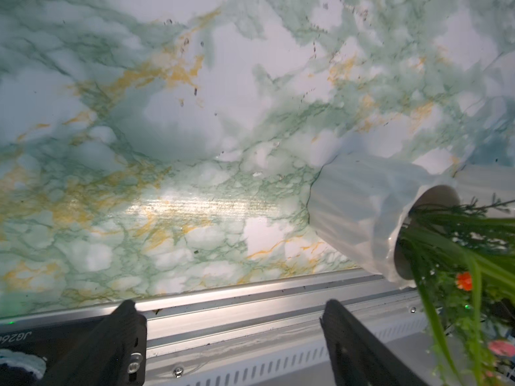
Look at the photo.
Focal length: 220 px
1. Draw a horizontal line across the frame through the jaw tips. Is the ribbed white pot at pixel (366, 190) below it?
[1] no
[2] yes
1
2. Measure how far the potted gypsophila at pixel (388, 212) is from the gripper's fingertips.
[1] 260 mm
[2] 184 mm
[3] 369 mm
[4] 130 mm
4
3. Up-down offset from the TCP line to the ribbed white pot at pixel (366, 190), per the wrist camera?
up: 9 mm
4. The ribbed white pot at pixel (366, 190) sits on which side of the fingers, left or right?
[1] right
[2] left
1
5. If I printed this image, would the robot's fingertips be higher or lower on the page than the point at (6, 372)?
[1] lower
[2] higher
2
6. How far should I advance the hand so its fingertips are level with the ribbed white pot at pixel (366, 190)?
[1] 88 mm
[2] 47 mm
1
